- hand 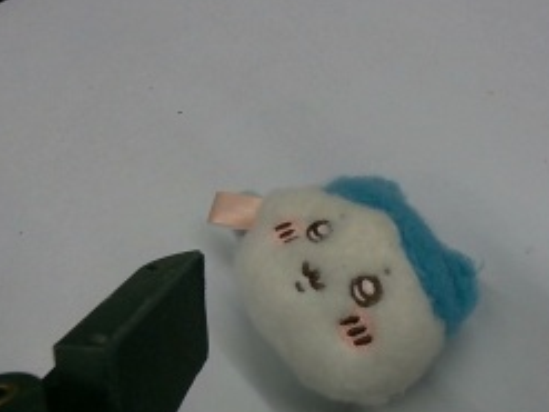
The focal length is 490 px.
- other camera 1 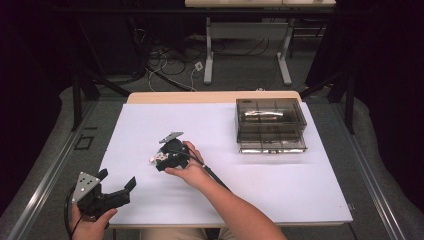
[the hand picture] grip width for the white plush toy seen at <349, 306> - 64 mm
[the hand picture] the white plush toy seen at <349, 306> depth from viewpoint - 112 mm
